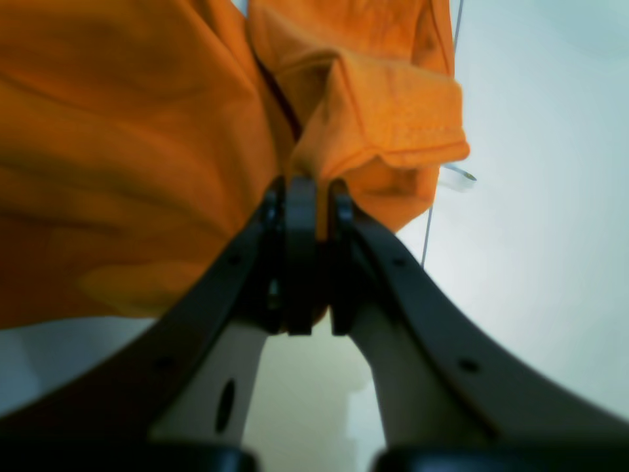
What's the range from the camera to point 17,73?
about 18 cm
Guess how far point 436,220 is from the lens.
about 21 cm
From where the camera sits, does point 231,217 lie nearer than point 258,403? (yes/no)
yes
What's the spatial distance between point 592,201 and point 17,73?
about 32 cm
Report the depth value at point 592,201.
about 21 cm
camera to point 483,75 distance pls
about 20 cm
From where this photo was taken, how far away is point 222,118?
about 18 cm
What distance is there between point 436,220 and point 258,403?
about 16 cm
